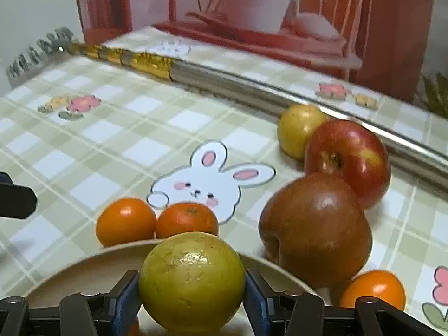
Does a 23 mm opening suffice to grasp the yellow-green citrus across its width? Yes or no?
no
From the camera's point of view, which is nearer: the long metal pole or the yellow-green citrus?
the yellow-green citrus
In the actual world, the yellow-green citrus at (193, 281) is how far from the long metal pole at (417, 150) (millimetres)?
roughly 255 mm
